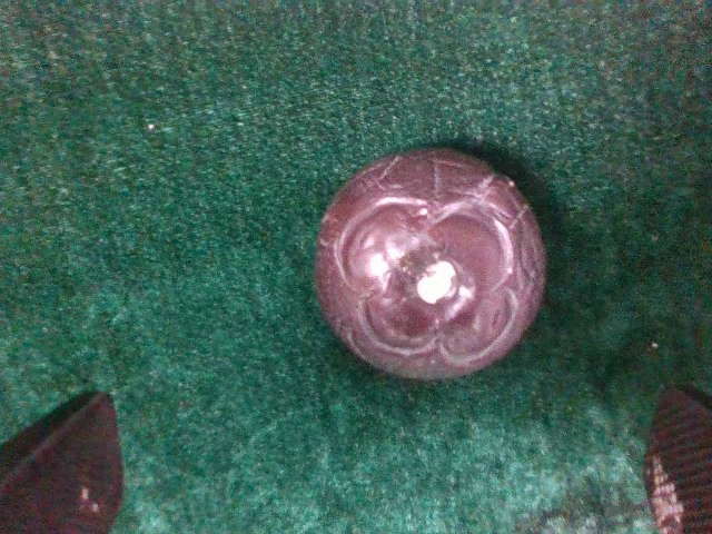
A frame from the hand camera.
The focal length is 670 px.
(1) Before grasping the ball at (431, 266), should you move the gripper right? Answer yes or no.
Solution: yes
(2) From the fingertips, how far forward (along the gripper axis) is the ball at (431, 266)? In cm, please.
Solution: 3.8 cm or so.
